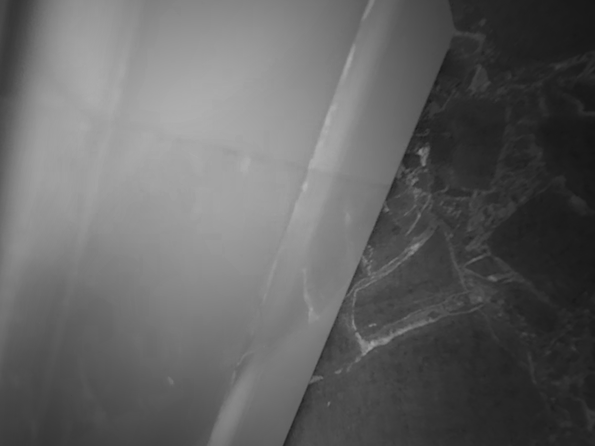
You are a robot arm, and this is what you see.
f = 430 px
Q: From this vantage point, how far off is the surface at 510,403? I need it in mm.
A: 161 millimeters.
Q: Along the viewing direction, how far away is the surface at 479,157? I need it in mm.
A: 170 millimeters.
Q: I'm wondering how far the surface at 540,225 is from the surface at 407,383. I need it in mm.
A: 72 millimeters.
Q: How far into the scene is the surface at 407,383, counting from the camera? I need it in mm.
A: 175 millimeters.
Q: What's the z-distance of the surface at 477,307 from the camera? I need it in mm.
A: 167 millimeters.
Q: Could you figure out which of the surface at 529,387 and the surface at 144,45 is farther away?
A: The surface at 529,387.
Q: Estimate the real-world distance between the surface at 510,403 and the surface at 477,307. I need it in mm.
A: 34 millimeters.
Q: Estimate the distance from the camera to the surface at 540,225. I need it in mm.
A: 161 millimeters.
